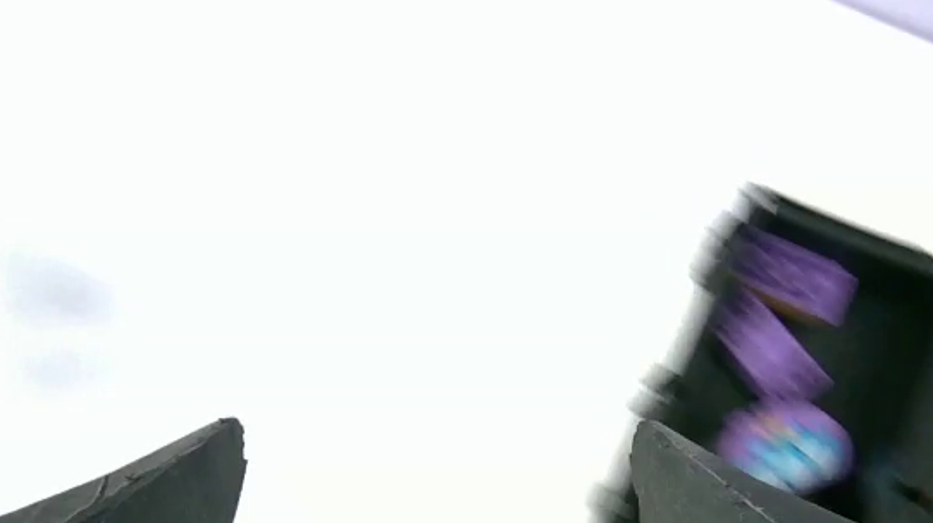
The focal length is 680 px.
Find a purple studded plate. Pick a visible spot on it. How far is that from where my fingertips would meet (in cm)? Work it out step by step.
Where the fingertips would meet: pixel (435, 436), depth ≈ 14.9 cm
Purple studded plate: pixel (777, 365), depth ≈ 37.8 cm
Ahead = object depth - fingertip depth = 37.8 - 14.9 = 22.9 cm
Right of the fingertips ≈ 18.4 cm
Down from the fingertips ≈ -1.1 cm
Total distance = √(ahead² + right² + down²) = √(22.9² + 18.4² + (-1.1)²) = 29.4 cm
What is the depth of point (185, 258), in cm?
44.5
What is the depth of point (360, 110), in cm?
45.8
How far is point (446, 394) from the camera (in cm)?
41.1
